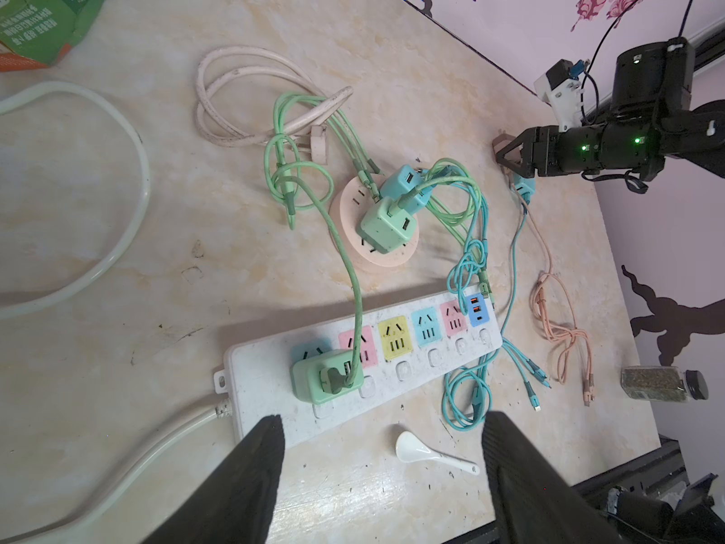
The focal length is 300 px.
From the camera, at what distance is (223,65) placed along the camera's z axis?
307 mm

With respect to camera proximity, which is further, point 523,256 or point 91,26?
point 523,256

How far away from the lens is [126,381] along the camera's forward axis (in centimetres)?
22.1

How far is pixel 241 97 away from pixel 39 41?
139 millimetres

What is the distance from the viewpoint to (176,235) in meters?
0.26

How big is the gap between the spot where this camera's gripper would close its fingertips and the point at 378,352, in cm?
18.9

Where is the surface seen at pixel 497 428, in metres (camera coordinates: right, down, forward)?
(0.039, 0.041, 0.086)

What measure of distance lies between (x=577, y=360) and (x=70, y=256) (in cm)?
64.3

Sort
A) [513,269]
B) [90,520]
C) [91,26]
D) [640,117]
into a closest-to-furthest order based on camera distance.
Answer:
[90,520], [91,26], [640,117], [513,269]

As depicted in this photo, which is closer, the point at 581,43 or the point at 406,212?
the point at 406,212

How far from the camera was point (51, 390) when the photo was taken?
20.4cm

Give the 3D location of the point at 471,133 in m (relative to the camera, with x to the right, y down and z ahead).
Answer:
(0.187, -0.221, 0.497)

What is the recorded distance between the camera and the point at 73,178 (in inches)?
9.12

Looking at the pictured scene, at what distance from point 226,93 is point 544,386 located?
1.749 feet

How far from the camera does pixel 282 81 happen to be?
1.104 feet

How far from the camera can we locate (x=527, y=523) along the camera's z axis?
0.227 ft

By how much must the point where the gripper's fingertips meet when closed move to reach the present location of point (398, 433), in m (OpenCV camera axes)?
(0.032, 0.103, 0.213)

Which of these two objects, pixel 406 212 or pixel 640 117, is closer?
pixel 406 212

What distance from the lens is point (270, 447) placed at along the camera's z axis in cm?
8.9

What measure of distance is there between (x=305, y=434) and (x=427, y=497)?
0.16 meters

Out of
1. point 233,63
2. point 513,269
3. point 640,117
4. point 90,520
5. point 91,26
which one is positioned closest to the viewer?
point 90,520

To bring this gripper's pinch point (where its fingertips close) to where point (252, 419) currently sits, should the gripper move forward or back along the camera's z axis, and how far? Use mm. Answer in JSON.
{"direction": "forward", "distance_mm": 128}

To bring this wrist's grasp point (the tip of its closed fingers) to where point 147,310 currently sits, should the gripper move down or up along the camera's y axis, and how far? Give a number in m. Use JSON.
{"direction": "up", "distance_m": 0.021}

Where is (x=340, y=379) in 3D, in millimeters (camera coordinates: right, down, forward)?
(-13, 62, 192)

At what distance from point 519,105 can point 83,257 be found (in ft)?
2.39

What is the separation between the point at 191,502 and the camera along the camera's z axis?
0.214 ft

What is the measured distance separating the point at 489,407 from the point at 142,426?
329 mm
